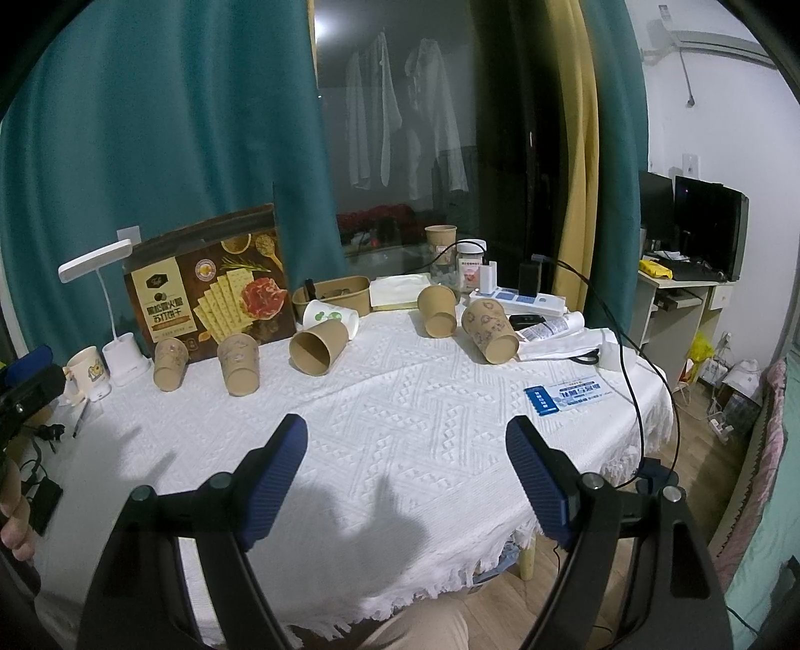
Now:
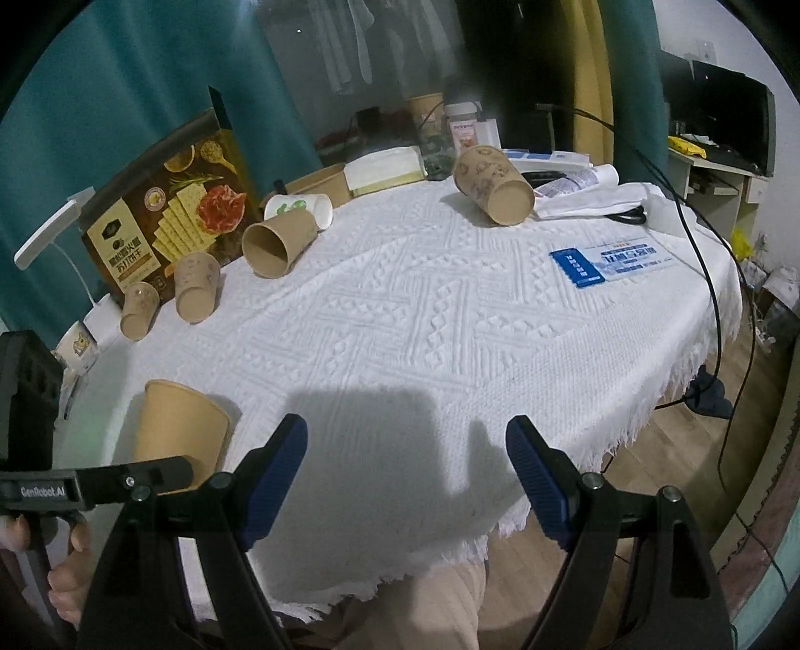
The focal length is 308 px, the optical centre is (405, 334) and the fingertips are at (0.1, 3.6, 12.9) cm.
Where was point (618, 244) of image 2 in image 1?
[573, 382]
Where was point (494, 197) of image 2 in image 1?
[491, 345]
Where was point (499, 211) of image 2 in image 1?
[493, 355]
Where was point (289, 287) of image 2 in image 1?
[330, 388]
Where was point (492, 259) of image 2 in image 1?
[485, 391]
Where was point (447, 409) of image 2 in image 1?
[458, 487]
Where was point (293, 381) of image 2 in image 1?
[348, 462]
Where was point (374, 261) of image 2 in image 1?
[399, 380]
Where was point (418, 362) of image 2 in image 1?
[437, 458]
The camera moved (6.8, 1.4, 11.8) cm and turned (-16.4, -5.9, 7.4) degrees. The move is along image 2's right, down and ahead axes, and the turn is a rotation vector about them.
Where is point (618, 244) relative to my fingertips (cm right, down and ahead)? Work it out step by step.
Same point in image 1: (573, 382)
Lens distortion: too large to triangulate
Depth ≈ 22.6 cm
Right of the camera ≈ 19.8 cm
Down from the camera ≈ -8.3 cm
From the fingertips = (right, down, depth) − fingertips = (19.8, -8.3, 22.6) − (0.1, 3.6, 12.9) = (19.7, -11.9, 9.7) cm
Between the fingers? no
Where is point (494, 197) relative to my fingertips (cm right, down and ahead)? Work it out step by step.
Same point in image 1: (491, 345)
Lens distortion: too large to triangulate
Depth ≈ 26.4 cm
Right of the camera ≈ 8.5 cm
Down from the camera ≈ -13.1 cm
From the fingertips = (right, down, depth) − fingertips = (8.5, -13.1, 26.4) − (0.1, 3.6, 12.9) = (8.4, -16.7, 13.5) cm
Between the fingers? no
